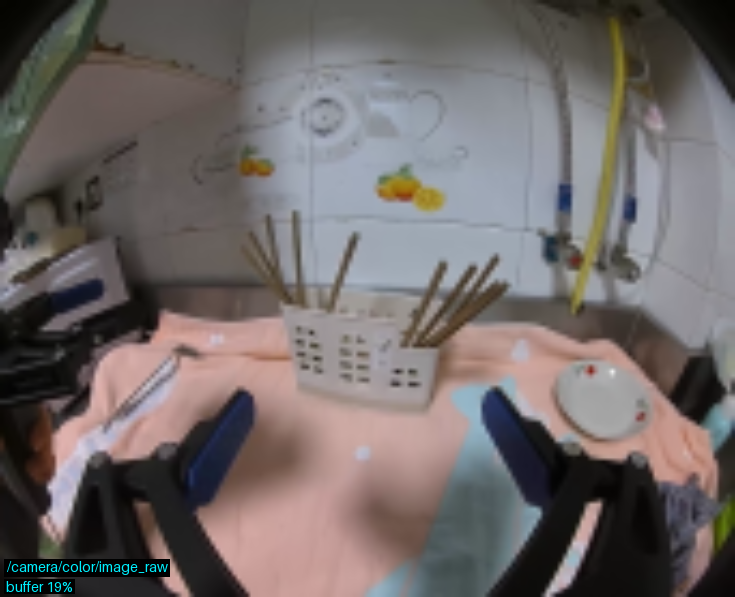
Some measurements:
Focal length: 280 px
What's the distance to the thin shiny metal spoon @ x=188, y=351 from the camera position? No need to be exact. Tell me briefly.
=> Close to 42 centimetres.
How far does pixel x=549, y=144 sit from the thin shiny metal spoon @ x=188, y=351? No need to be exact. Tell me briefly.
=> Straight line: 68 centimetres.
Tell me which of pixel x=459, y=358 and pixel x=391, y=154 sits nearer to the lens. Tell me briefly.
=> Looks like pixel x=391, y=154.
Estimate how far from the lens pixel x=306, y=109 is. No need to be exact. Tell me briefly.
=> Its depth is about 34 centimetres.
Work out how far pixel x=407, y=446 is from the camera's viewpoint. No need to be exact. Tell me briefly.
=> Approximately 31 centimetres.
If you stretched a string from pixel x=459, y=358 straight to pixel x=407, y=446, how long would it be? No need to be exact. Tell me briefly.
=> approx 19 centimetres
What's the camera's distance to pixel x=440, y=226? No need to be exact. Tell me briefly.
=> 39 centimetres or so.
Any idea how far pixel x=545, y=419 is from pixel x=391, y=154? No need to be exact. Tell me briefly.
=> About 44 centimetres apart.
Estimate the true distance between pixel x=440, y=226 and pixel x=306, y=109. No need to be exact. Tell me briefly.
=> 27 centimetres or so.
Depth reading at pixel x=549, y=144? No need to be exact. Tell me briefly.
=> About 30 centimetres from the camera.
